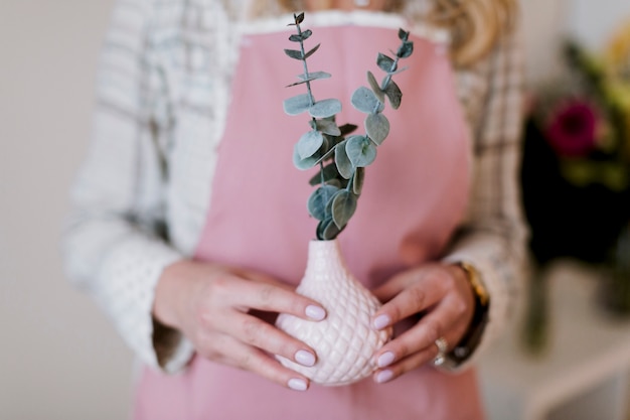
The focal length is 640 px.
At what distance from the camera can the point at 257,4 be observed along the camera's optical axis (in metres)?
0.66

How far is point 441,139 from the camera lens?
699mm

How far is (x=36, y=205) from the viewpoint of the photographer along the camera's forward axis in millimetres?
938

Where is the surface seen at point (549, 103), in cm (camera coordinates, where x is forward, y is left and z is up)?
(154, -57, 26)

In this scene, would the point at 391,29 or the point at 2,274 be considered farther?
the point at 2,274

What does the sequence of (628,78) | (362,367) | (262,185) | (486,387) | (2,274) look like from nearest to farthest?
(362,367), (262,185), (2,274), (486,387), (628,78)

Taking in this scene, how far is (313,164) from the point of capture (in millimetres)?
440

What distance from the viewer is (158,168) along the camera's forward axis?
0.73 m

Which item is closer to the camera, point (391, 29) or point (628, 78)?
point (391, 29)

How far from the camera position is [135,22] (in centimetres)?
69

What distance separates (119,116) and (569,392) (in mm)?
1124

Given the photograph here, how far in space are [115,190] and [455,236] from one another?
424mm

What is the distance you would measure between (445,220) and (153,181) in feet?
1.11

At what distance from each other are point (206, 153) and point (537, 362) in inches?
40.4

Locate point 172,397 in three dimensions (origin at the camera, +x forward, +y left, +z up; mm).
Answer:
(705, 158, -208)

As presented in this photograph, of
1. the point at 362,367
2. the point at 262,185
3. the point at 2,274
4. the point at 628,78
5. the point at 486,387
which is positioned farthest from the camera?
the point at 628,78

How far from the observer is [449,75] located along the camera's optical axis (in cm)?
71

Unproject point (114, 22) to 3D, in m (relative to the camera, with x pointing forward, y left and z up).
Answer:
(0.70, 0.22, 0.21)

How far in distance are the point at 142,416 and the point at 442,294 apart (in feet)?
1.27

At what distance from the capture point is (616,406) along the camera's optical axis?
1.51 meters

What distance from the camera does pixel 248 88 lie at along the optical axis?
645mm

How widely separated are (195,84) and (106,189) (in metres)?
0.16

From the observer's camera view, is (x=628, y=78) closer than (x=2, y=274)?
No
